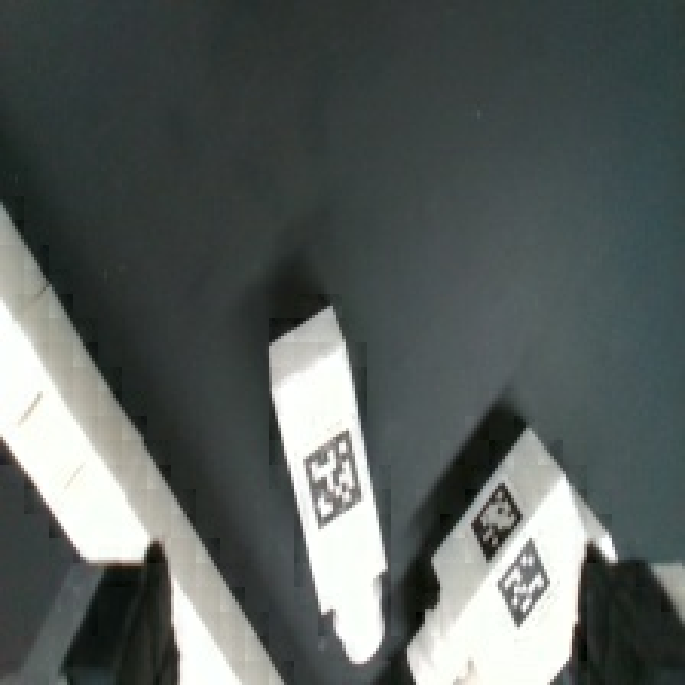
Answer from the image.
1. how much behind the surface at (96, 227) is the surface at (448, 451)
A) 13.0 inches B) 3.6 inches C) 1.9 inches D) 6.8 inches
C
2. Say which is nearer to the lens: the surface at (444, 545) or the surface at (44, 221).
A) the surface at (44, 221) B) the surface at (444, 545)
A
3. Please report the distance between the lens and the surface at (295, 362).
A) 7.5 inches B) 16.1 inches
A
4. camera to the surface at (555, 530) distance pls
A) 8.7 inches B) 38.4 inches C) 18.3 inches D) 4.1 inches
A
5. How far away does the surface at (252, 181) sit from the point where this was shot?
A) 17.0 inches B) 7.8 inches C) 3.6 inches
B
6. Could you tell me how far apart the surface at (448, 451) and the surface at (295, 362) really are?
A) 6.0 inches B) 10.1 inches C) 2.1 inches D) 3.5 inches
D
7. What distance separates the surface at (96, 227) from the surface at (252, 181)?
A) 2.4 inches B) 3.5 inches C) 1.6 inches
A
